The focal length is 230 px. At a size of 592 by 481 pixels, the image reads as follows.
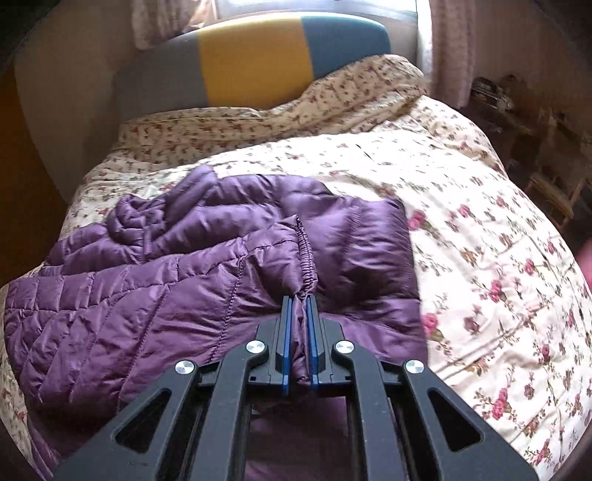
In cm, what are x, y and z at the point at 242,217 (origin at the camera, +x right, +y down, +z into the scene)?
(-4.8, -2.9, 20.7)

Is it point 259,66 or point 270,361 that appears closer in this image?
point 270,361

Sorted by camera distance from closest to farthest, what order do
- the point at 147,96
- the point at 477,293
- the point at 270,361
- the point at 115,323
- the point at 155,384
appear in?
the point at 155,384 → the point at 270,361 → the point at 115,323 → the point at 477,293 → the point at 147,96

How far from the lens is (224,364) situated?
0.227 ft

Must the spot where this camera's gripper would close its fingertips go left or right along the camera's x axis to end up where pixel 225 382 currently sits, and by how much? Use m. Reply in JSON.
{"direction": "left", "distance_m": 0.023}

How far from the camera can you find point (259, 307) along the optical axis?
0.138m

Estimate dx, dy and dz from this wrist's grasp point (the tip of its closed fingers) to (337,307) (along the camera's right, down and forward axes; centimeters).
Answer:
(2.9, 0.6, 2.7)

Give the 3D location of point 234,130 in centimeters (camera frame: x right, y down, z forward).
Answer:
(-20.0, -39.3, 66.7)

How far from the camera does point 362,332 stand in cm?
13.1

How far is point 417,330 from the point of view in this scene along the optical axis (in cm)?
13.0

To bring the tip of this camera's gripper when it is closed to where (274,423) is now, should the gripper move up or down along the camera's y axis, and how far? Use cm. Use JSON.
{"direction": "down", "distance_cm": 6.7}

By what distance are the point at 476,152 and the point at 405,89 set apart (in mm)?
388

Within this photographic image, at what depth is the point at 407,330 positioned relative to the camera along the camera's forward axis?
0.129 m

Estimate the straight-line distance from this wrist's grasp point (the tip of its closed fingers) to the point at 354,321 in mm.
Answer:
43

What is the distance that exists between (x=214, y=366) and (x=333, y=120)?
0.844m

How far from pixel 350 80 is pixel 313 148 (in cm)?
46.8

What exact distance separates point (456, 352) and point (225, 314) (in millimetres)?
182

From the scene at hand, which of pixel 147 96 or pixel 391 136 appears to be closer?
pixel 391 136

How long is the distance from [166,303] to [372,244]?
157mm

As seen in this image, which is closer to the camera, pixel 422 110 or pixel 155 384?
pixel 155 384

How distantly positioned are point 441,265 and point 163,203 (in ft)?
1.053

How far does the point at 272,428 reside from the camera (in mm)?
103

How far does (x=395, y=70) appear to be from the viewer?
623 millimetres

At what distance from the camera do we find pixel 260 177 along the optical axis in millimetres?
243

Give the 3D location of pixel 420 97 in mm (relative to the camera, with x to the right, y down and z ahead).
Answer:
(489, -586, 641)

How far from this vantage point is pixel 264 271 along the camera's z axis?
143 mm

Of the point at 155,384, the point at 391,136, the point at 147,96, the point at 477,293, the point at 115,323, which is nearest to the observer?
the point at 155,384
